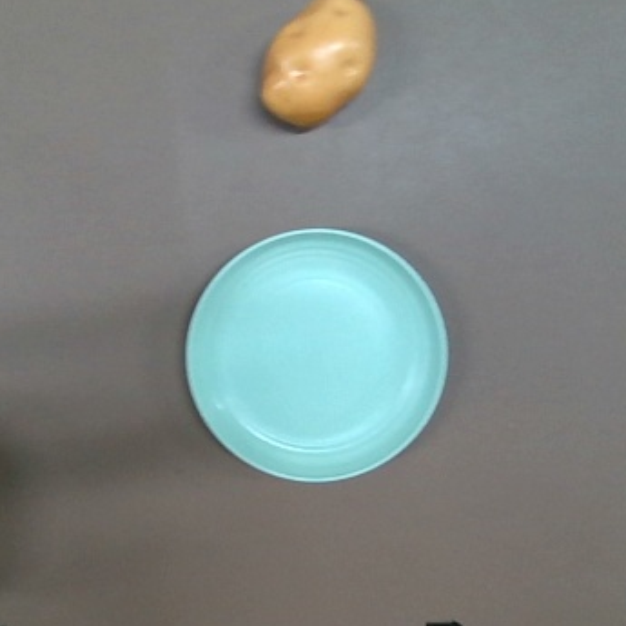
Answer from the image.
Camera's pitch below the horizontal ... 82°
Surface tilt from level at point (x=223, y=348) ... 12°
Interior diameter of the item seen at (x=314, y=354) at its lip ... 7.3 inches
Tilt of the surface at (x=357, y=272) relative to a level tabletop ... 11°
